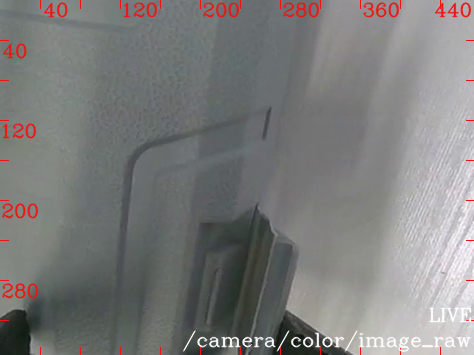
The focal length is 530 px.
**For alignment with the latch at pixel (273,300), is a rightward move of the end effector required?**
yes

